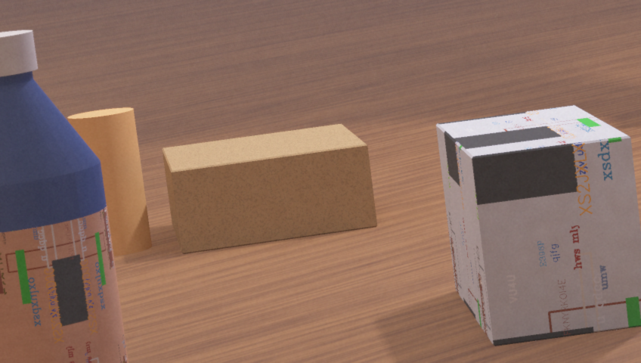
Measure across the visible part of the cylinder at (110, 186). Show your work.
Real size ≈ 8.0 cm
Endpoints: (100, 110), (120, 255)
Apparent size = √((120 − 100)² + (255 − 110)²) = 146 px
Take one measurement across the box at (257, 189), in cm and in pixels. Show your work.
Real size ≈ 11.3 cm
Endpoints: (169, 201), (370, 174)
Apparent size = √((370 − 169)² + (201 − 174)²) = 203 px
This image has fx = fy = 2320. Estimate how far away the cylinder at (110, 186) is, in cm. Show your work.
Distance from the camera = focal length × real size / apparent size = 2320 × 8.0 / 146 = 127.1 cm
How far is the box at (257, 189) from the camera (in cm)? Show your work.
Distance from the camera = focal length × real size / apparent size = 2320 × 11.3 / 203 = 129.1 cm
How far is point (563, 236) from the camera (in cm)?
92.4
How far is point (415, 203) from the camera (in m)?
1.332
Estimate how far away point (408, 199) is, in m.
1.353
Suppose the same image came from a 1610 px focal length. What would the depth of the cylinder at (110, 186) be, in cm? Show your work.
Distance from the camera = focal length × real size / apparent size = 1610 × 8.0 / 146 = 88.2 cm
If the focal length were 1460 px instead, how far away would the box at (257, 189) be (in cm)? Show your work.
Distance from the camera = focal length × real size / apparent size = 1460 × 11.3 / 203 = 81.3 cm
